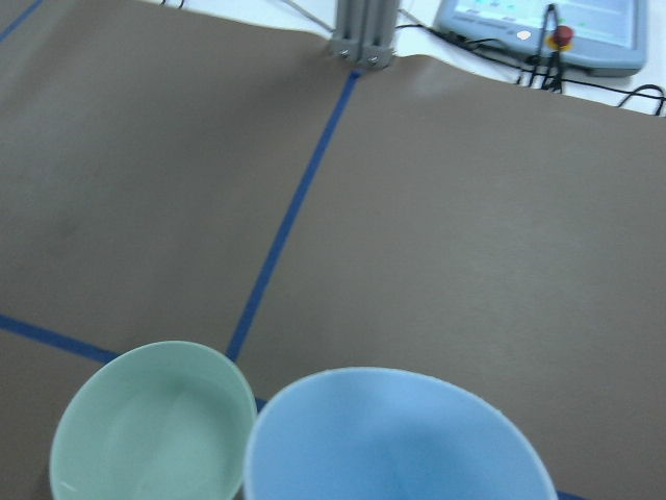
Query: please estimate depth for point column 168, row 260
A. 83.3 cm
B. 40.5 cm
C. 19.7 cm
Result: B
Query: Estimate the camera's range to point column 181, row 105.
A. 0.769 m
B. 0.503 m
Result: B
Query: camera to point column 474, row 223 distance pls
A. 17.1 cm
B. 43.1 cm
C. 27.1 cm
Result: B
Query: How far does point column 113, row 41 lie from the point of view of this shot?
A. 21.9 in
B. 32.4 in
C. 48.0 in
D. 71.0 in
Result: A
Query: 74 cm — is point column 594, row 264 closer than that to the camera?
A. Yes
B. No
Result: A
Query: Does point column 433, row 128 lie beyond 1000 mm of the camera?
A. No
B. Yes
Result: A
